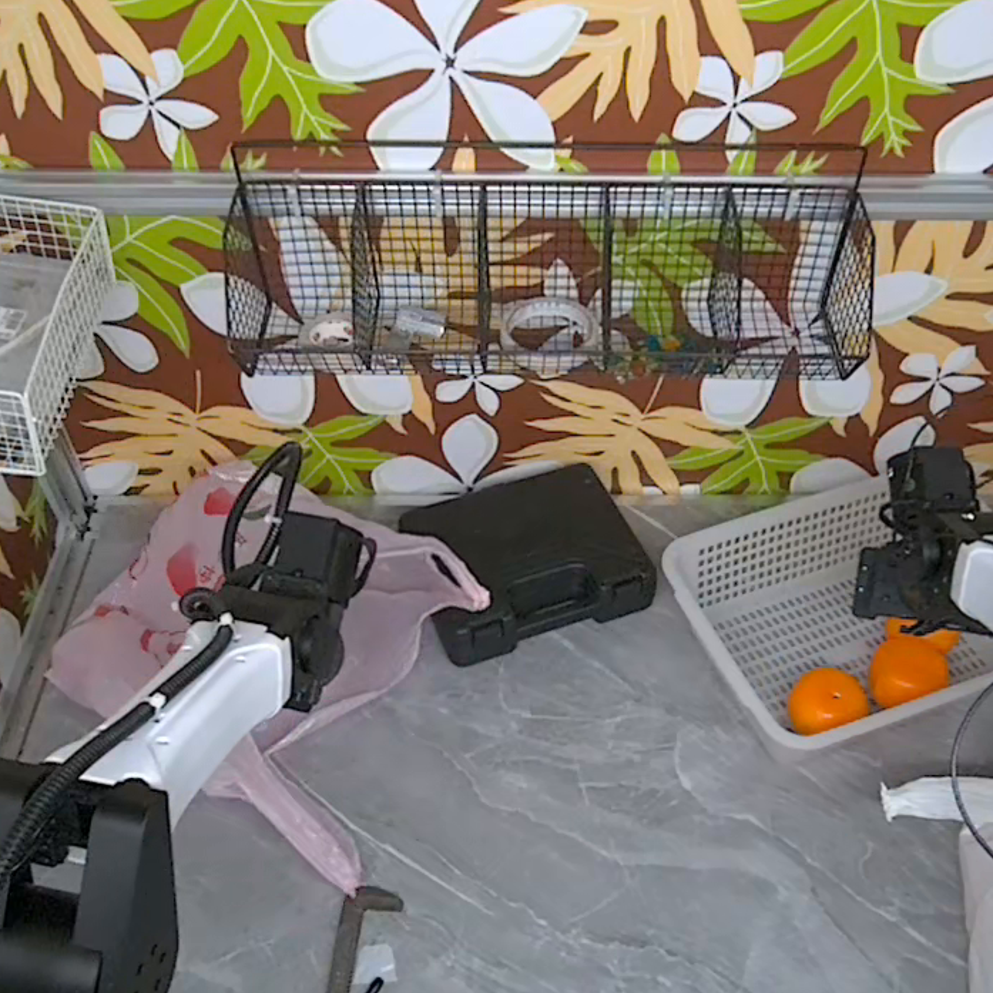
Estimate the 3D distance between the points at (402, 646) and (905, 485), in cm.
49.0
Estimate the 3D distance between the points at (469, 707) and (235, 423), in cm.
42.7
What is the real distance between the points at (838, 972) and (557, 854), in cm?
26.1
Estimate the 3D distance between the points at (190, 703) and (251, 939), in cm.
40.4
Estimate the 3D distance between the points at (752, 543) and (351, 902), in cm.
53.5
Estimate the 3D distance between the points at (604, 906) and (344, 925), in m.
0.23
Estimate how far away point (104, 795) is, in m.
0.50
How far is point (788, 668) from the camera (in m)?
1.07
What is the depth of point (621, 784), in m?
1.00
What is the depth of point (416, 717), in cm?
104.5
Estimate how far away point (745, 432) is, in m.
1.19
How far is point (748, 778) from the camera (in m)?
1.00
